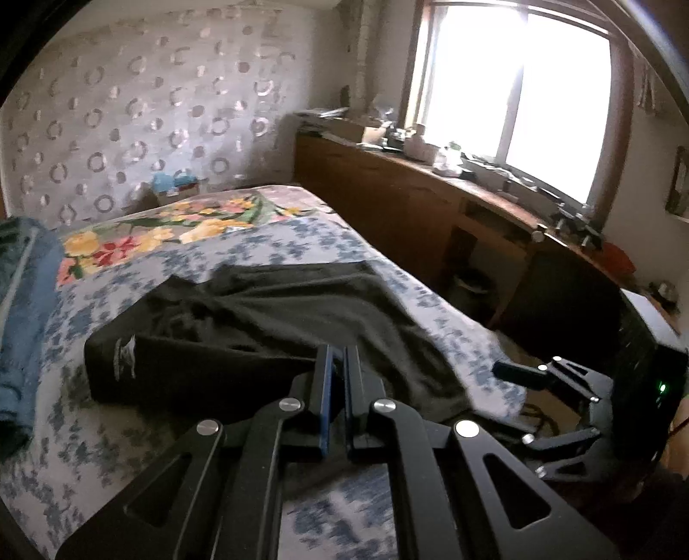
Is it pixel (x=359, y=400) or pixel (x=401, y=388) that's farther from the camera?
Pixel (x=401, y=388)
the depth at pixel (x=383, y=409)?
2.9 in
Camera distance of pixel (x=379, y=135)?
59.3 in
